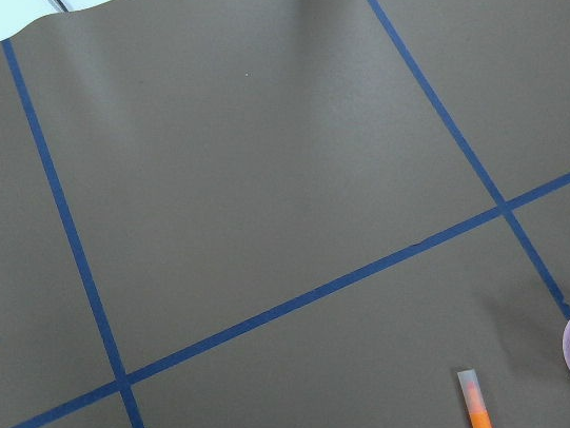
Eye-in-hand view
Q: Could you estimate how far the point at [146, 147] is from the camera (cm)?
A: 50.8 centimetres.
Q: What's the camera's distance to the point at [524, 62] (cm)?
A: 54.5 centimetres.
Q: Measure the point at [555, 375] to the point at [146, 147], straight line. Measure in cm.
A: 45.1 centimetres.
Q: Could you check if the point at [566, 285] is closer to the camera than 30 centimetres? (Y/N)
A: N.
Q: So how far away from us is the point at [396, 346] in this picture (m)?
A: 0.451 metres.
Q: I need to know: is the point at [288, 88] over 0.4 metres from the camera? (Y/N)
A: Y.
